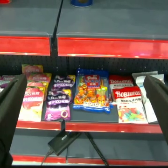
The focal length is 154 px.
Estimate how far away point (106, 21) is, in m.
0.382
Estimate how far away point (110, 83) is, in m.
0.763
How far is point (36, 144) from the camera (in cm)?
96.3
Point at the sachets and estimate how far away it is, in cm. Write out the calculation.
Pixel: (88, 91)
Edge pixels: (76, 89), (110, 91)
Size in the image = sqrt((110 - 76)^2 + (91 - 89)^2) = 34 px
Physical size ≈ 15.6 cm
Distance from the camera = focal length * physical size / size in the image = 154 * 15.6 / 34 = 70.7 cm
